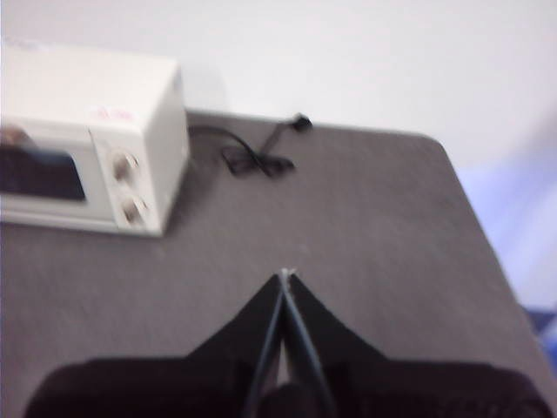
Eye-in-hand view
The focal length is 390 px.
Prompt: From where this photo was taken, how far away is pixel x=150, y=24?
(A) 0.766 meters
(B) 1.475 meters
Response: (A) 0.766 meters

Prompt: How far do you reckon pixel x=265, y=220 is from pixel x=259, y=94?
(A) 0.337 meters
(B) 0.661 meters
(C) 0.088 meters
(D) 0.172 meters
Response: (A) 0.337 meters

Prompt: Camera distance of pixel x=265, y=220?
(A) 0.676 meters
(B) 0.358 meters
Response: (A) 0.676 meters

